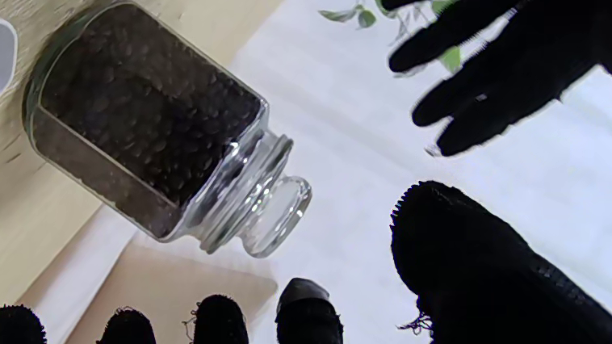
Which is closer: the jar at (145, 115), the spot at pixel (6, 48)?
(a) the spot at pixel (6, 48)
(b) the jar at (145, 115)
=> a
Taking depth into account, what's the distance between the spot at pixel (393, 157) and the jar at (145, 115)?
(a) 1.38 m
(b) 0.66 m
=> b
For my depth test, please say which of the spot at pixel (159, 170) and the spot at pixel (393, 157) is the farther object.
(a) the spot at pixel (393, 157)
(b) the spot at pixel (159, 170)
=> a
